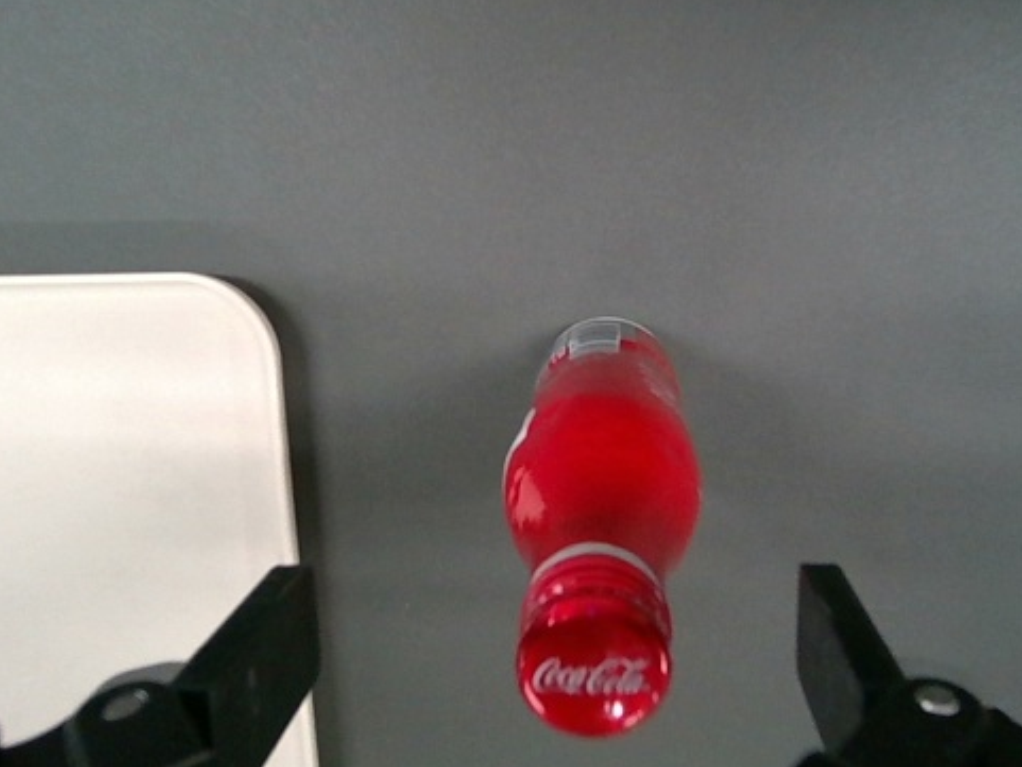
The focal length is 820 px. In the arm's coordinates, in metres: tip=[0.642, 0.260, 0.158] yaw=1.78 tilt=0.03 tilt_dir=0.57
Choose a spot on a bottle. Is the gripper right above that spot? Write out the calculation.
Bottle: pixel (602, 513)
Going straight down, the gripper lands at: (548, 579)
Error right in the image: about 0.011 m
Error up in the image: about 0.002 m
Image right, in the arm's axes = (cos(yaw), sin(yaw)) = (cos(1.78), sin(1.78)) = (-0.208, 0.978)
Image up, in the arm's axes = (-sin(yaw), cos(yaw)) = (-0.978, -0.208)
Move = error right * image right + error up * image up = 0.011 * (-0.208, 0.978) + 0.002 * (-0.978, -0.208) = (-0.004, 0.010) m
Goal = tip + move = (0.642, 0.260) + (-0.004, 0.010) = (0.638, 0.270) m
Length of the move = sqrt((-0.004)^2 + 0.010^2) = 0.011 m
Lined up (within 0.02 m)? 0.011 < 0.02, so yes
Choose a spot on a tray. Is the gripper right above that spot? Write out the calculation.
Tray: pixel (94, 513)
Going straight down, the gripper lands at: (548, 579)
Error right in the image: about -0.188 m
Error up in the image: about -0.050 m (measured parallel to the ground, though from here the point appears above the landing spot)
Image right, in the arm's axes = (cos(yaw), sin(yaw)) = (cos(1.78), sin(1.78)) = (-0.208, 0.978)
Image up, in the arm's axes = (-sin(yaw), cos(yaw)) = (-0.978, -0.208)
Move = error right * image right + error up * image up = -0.188 * (-0.208, 0.978) + (-0.050) * (-0.978, -0.208) = (0.088, -0.173) m
Goal = tip + move = (0.642, 0.260) + (0.088, -0.173) = (0.730, 0.087) m
Length of the move = sqrt(0.088^2 + (-0.173)^2) = 0.194 m
Lined up (within 0.02 m)? 0.194 >= 0.02, so no
